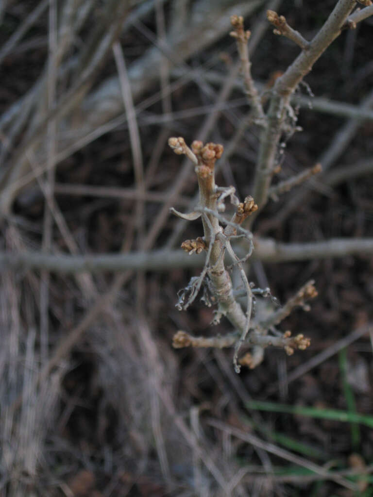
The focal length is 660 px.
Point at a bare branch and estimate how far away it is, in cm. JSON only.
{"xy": [247, 66], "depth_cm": 28.5}
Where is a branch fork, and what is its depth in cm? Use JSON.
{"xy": [218, 268], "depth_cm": 22.9}
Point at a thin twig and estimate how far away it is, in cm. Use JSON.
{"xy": [286, 29], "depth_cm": 24.7}
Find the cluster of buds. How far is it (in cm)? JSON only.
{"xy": [207, 152], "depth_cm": 19.9}
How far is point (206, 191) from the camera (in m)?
0.209
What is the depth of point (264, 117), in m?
0.288
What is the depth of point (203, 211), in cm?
21.0
